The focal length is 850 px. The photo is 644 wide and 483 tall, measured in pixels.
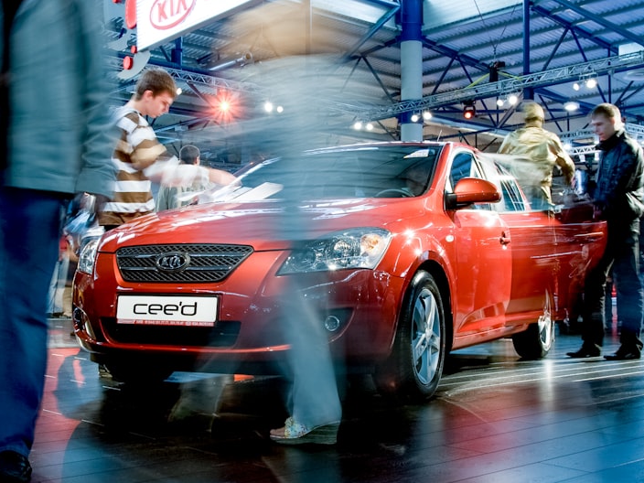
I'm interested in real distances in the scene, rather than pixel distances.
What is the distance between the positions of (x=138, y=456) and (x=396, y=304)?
1304 millimetres

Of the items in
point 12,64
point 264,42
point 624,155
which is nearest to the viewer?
point 12,64

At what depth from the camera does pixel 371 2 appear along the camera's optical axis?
19376mm

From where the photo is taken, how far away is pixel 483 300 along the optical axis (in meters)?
4.71

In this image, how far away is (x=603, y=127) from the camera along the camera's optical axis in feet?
19.6

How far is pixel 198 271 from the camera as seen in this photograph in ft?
11.9

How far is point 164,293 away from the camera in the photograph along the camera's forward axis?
366 centimetres

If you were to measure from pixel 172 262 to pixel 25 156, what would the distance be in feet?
4.20

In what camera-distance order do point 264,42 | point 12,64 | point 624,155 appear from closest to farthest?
point 12,64, point 264,42, point 624,155

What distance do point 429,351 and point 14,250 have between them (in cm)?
215

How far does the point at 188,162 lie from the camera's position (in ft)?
23.2

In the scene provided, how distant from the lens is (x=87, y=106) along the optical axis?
2674 mm

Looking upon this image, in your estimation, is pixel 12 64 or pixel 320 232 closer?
pixel 12 64

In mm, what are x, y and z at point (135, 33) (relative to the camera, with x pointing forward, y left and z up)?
(14149, 3107, 3473)

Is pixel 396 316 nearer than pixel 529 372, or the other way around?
pixel 396 316

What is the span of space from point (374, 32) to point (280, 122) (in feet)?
56.2

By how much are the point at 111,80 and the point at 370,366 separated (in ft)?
5.47

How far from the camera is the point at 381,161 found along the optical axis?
468 cm

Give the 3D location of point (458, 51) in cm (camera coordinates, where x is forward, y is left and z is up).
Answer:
(2194, -351, 487)

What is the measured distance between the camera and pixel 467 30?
807 inches

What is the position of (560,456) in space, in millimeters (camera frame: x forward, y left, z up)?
(2994, -834, -755)

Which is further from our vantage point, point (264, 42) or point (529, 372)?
point (529, 372)

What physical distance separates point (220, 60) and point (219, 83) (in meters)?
2.22
